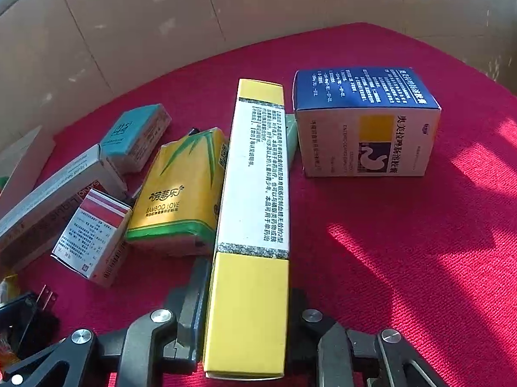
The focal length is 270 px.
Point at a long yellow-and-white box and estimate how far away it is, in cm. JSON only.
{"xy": [250, 284], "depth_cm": 6.8}
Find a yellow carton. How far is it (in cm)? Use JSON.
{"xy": [173, 219], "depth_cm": 12.8}
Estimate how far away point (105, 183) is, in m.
0.18
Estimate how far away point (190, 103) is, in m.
0.27
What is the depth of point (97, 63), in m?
0.33
